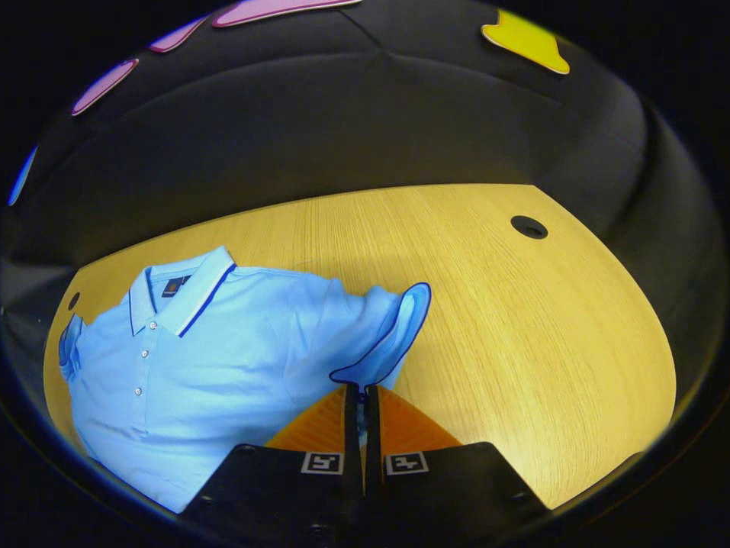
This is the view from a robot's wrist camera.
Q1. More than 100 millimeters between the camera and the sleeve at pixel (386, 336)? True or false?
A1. true

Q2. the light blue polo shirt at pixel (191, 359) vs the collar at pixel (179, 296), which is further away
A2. It would be the collar.

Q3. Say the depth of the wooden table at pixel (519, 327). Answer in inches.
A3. 7.0 inches from the camera.

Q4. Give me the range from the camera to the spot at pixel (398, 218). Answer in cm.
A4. The camera is 29.4 centimeters from the spot at pixel (398, 218).

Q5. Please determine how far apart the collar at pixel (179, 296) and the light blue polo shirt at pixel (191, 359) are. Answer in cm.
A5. It's about 8.4 centimeters.

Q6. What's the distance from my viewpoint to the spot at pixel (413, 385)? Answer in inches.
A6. The camera is 6.1 inches from the spot at pixel (413, 385).

